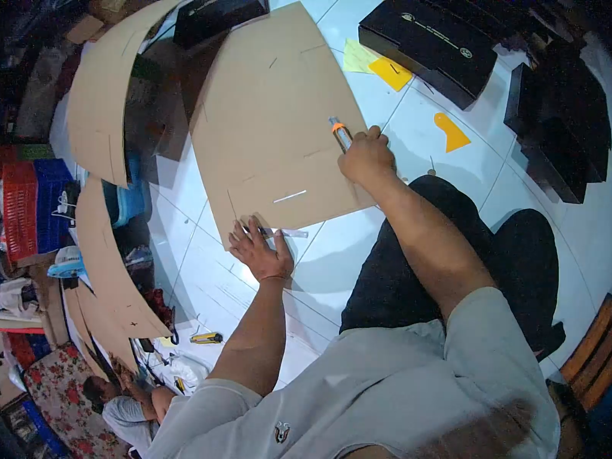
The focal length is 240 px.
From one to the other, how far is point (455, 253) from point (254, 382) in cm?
35.2

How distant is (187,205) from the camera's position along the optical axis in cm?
61.1

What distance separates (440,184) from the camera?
0.406m

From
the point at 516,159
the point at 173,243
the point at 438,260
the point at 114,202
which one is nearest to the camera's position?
the point at 438,260

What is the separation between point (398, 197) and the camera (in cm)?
34.6

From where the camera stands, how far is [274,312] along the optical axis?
1.478 feet

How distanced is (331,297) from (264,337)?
0.687 feet

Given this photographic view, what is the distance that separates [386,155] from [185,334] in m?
0.811

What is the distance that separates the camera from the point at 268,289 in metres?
0.508

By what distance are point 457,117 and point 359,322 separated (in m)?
0.528

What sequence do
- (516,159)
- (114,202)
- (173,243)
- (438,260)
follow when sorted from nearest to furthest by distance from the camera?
1. (438,260)
2. (516,159)
3. (114,202)
4. (173,243)

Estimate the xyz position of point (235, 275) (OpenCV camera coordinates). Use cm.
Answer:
(-19.2, 12.5, 61.2)

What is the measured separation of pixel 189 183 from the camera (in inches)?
23.65

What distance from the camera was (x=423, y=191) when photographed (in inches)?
16.22

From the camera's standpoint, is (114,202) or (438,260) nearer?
(438,260)

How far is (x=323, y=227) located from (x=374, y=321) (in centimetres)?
24.0

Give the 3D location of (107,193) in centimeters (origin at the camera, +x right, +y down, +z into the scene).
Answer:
(-58.4, -11.3, 50.7)

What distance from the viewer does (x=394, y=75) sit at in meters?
0.445

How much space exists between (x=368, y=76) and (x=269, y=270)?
1.710 ft

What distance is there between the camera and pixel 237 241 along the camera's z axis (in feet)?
1.835

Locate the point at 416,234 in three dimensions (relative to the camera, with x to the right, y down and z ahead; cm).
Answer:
(16.2, 0.7, 31.8)
